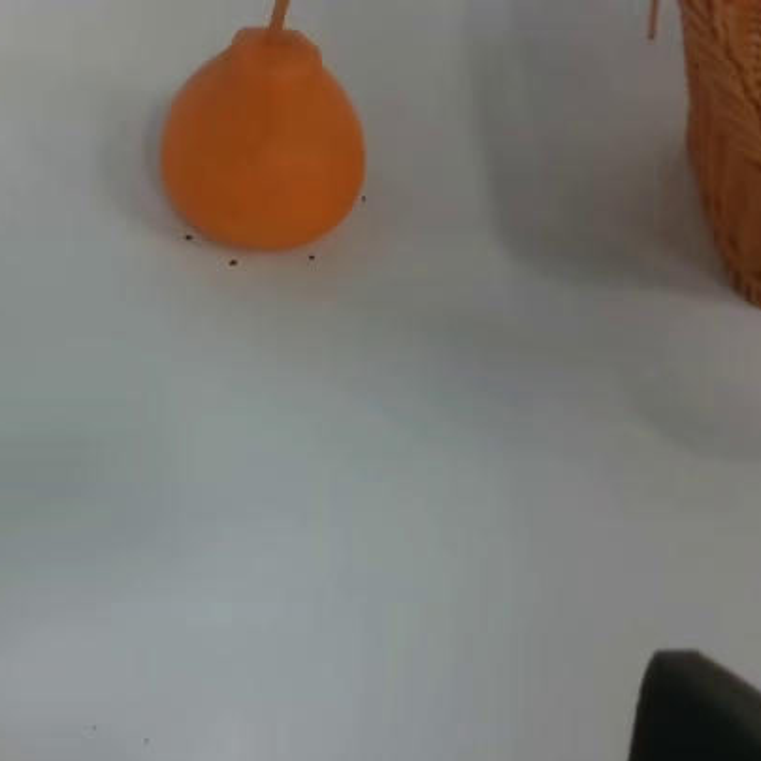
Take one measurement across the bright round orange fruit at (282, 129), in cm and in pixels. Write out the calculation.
Real size: about 8.3 cm
Opposite edges: (170, 201), (345, 90)
Size in pixels = sqrt((345 - 170)^2 + (201 - 90)^2) = 207 px
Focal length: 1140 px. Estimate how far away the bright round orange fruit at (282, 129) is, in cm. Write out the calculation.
Depth = focal length * real size / size in pixels = 1140 * 8.3 / 207 = 45.7 cm
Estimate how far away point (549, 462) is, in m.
0.435
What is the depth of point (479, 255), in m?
0.491
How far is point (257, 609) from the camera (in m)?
0.399
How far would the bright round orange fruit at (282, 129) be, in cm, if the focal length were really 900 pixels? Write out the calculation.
Depth = focal length * real size / size in pixels = 900 * 8.3 / 207 = 36.1 cm
